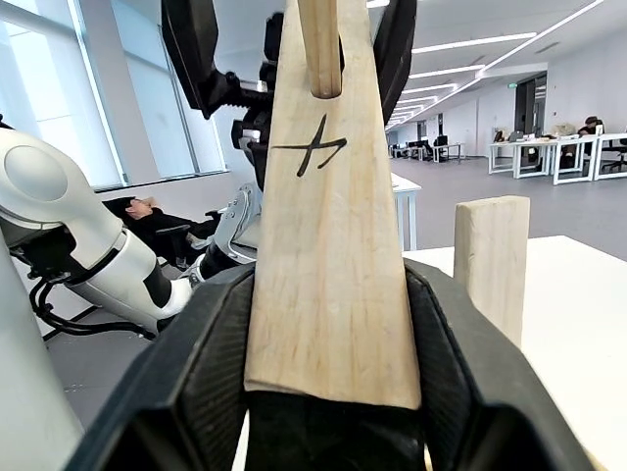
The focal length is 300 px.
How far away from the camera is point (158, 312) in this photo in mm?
307

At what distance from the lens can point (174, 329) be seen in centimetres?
6.3

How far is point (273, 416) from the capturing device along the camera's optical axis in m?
0.071

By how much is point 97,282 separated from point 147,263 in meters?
0.044

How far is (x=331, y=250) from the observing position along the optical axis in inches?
3.33

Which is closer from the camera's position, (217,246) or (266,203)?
(266,203)

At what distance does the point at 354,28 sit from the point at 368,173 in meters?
0.079

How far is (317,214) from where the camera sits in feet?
0.298

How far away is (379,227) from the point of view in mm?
87

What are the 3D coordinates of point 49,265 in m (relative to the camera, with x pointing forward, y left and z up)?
(0.249, 0.232, -0.013)

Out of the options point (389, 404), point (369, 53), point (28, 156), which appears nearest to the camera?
point (389, 404)

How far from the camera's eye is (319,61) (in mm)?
104

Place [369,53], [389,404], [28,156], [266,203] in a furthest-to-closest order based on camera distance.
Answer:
[28,156]
[369,53]
[266,203]
[389,404]

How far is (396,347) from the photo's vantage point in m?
0.072

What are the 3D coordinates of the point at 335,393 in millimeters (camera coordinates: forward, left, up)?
(68, -2, -33)

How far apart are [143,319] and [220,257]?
0.103 m

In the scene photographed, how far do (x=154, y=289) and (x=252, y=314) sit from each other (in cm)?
27.4

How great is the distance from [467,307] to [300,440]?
0.048 metres

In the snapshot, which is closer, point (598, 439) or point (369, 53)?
point (369, 53)

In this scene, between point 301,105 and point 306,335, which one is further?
point 301,105

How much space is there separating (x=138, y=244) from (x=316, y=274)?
0.941 feet

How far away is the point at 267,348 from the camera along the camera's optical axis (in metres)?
0.074

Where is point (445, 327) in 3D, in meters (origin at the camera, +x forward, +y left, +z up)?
(0.060, -0.024, -0.016)
